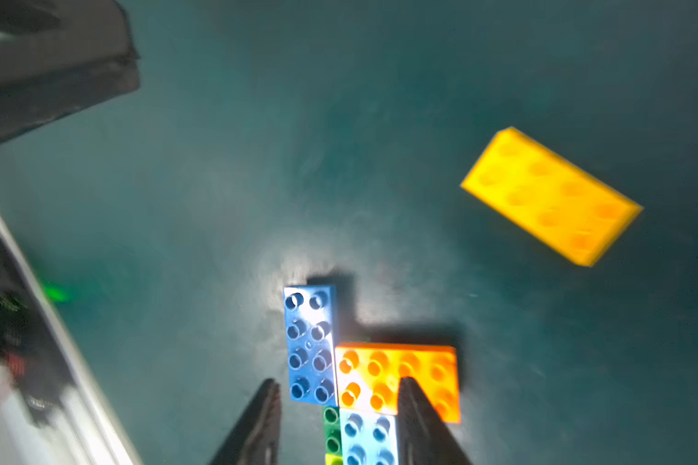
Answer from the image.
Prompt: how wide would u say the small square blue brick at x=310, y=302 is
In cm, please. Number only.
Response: 3.0

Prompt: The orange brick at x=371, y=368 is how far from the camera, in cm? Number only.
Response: 17.2

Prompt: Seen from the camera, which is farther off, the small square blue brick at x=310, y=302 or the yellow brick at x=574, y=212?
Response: small square blue brick

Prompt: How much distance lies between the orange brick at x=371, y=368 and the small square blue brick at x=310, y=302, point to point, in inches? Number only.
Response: 1.9

